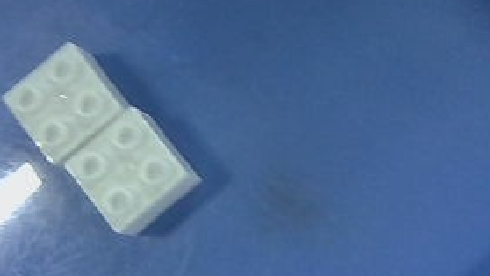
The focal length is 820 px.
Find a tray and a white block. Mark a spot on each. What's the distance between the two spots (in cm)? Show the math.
Tray: pixel (468, 141), depth ≈ 28.5 cm
White block: pixel (65, 99), depth ≈ 28.5 cm
Offset across the image ≈ 14.1 cm
Depth offset = 28.5 - 28.5 = 0.0 cm
Total distance = sqrt(offset across the image^2 + depth offset^2) = sqrt(14.1^2 + 0.0^2) = 14.1 cm
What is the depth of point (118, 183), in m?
0.280
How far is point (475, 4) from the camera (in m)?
0.290
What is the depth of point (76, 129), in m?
0.284
